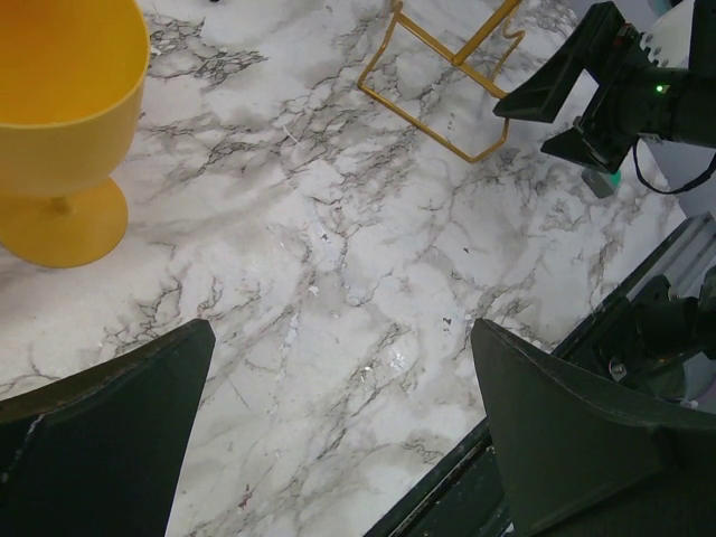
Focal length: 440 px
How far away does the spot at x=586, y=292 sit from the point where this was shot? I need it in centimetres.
51.4 centimetres
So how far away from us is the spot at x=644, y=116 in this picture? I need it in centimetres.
36.4 centimetres
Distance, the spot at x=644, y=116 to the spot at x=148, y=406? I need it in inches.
16.6 inches
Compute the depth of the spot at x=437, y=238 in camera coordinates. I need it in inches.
16.8 inches
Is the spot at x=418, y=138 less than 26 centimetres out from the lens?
No
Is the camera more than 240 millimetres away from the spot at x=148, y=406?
No
